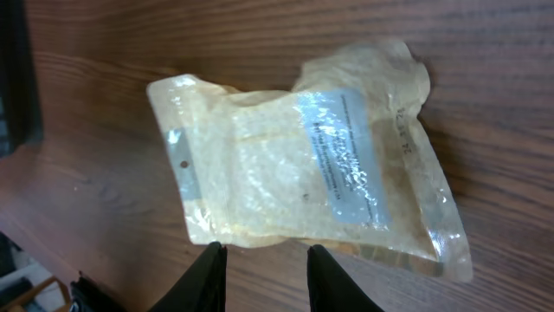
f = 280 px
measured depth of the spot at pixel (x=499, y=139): 155 mm
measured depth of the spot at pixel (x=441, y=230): 152 mm
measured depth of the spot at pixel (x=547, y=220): 153 mm
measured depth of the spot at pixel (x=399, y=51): 160 mm
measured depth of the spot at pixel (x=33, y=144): 460 mm
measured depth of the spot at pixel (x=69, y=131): 390 mm
